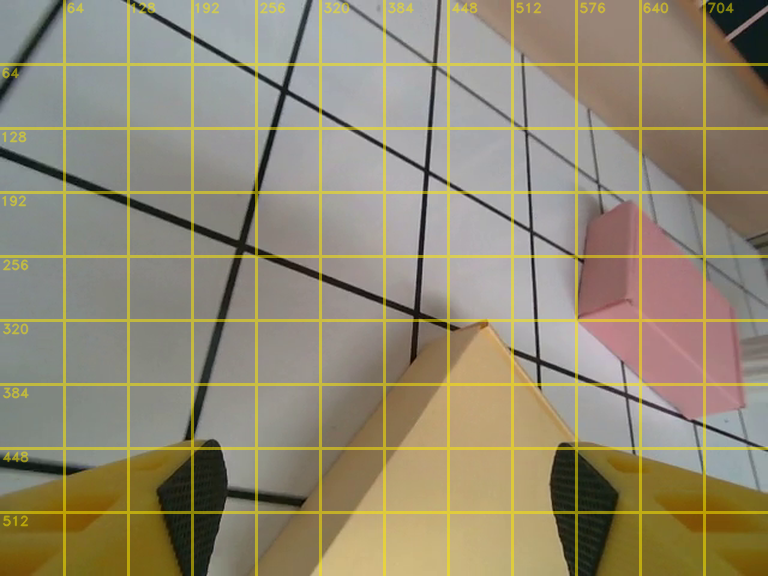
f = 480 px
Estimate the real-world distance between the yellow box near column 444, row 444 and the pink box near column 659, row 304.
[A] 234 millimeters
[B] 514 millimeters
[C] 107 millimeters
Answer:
A
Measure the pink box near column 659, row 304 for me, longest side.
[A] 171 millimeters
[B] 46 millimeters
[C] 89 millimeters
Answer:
A
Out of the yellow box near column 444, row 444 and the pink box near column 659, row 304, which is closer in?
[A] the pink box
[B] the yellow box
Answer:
B
